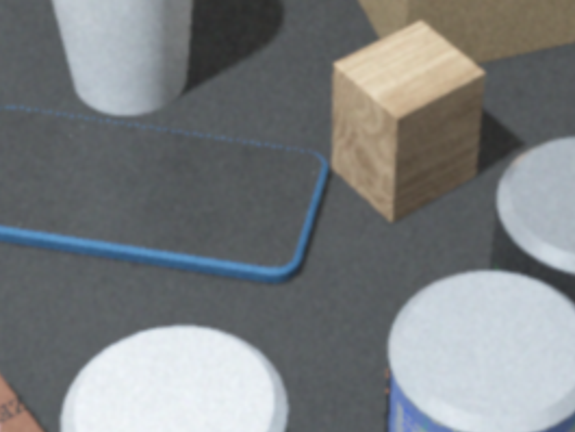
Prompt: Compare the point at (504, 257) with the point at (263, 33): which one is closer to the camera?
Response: point at (504, 257)

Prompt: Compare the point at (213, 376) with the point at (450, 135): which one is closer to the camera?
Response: point at (213, 376)

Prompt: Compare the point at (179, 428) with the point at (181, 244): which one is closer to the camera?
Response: point at (179, 428)

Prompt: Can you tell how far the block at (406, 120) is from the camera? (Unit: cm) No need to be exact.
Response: 69

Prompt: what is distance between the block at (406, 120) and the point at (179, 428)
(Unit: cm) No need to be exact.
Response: 22

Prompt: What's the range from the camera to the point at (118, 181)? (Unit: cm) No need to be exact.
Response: 74

